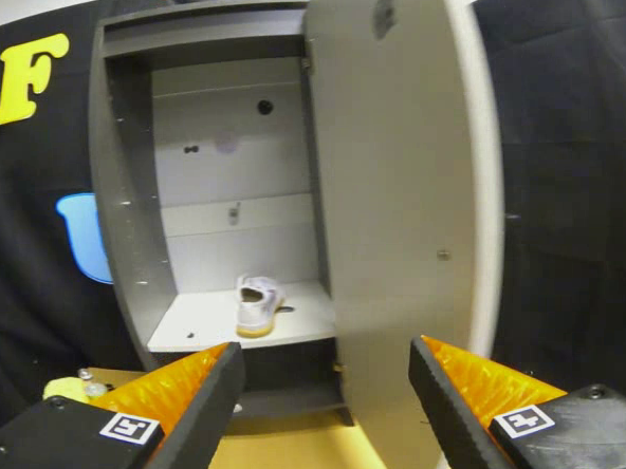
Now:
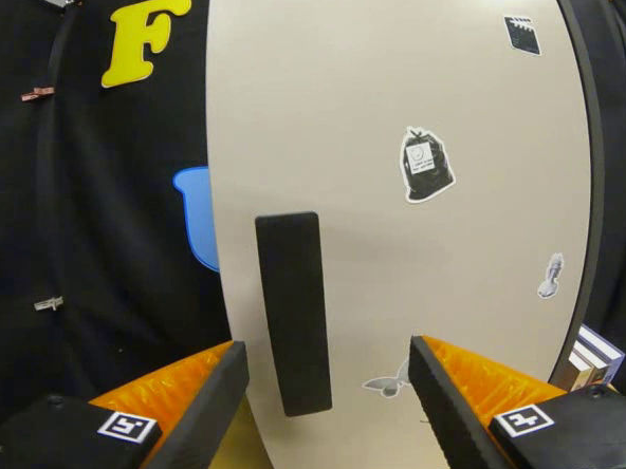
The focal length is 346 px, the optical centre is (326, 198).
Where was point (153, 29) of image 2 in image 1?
[36, 70]
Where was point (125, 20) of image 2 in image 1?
[12, 60]
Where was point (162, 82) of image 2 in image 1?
[43, 120]
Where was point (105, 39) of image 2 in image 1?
out of view
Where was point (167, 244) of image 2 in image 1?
[60, 265]
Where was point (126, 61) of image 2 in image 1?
[12, 101]
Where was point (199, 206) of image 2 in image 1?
[82, 229]
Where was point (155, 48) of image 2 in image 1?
[37, 88]
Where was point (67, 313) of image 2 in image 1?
out of view
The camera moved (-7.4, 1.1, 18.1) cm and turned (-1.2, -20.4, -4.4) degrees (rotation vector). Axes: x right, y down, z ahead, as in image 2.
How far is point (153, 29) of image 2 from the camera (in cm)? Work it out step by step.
Same point in image 1: (36, 70)
Lens distortion: too large to triangulate
Depth: about 72.4 cm
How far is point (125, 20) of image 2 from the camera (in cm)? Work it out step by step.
Same point in image 1: (12, 60)
Lens distortion: too large to triangulate
Depth: about 71.8 cm
